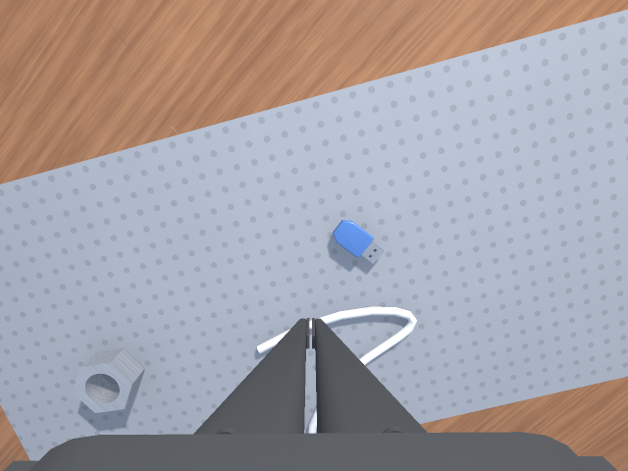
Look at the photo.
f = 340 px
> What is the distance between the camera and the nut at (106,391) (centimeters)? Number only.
26.0
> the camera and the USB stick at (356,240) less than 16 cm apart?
No
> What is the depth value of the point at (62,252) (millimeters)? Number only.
245
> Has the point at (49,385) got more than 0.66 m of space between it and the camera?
No
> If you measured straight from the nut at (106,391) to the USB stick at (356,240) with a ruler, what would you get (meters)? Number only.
0.223
